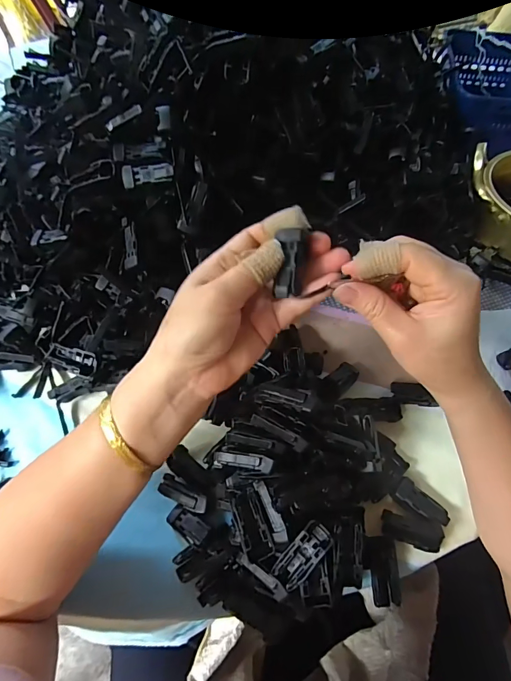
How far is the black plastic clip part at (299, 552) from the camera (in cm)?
26.7
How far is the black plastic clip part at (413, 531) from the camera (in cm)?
30.6
